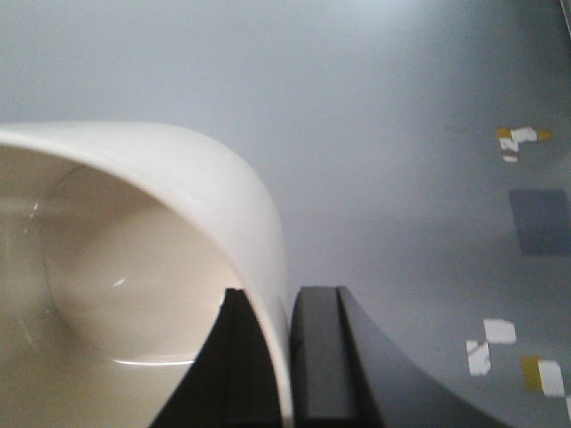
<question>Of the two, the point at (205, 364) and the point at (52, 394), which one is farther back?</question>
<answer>the point at (52, 394)</answer>
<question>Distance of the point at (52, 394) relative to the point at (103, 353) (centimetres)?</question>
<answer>2.1 centimeters</answer>
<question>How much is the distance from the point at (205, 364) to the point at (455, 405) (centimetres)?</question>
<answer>4.3 centimeters</answer>
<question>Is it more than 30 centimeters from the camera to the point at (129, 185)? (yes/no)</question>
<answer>no</answer>
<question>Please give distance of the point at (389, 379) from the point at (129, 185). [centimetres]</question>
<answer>11.6 centimeters</answer>
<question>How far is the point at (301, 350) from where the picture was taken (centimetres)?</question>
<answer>9.0 centimeters</answer>
